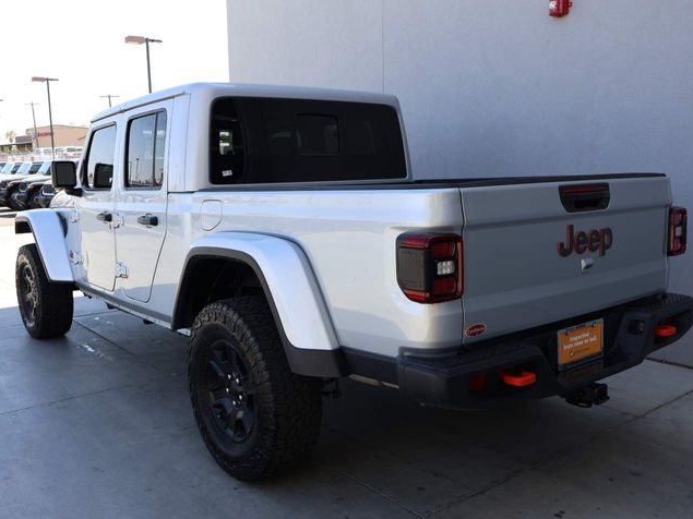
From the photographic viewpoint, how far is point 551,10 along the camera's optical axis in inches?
205

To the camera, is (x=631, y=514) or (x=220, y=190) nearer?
(x=631, y=514)

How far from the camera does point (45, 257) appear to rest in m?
5.46

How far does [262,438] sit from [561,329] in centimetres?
140

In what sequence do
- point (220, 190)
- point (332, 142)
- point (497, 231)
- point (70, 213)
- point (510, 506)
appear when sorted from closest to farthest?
point (497, 231) < point (510, 506) < point (220, 190) < point (332, 142) < point (70, 213)

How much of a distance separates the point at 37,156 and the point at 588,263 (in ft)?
165

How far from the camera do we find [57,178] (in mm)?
5076

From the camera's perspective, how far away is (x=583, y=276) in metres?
2.91

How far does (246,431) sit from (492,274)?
1.45 metres

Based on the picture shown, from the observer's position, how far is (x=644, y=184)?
10.4ft

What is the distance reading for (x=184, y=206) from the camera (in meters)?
3.69

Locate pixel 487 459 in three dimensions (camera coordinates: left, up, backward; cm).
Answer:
(-74, -105, -351)

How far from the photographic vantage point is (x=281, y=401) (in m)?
2.95

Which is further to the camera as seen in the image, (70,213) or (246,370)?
(70,213)

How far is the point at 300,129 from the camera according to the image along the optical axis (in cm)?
417

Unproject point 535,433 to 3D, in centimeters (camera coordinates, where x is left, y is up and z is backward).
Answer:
(-107, -99, -381)

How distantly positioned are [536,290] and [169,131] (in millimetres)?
2324

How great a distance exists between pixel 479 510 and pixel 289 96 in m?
2.59

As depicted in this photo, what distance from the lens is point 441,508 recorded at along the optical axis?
3.01 m

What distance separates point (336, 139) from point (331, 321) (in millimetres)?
1857

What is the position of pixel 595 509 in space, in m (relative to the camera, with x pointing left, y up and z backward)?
(-1.11, -1.11, -2.98)

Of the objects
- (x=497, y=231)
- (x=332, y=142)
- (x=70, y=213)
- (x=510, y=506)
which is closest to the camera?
(x=497, y=231)

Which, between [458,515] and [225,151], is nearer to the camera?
[458,515]
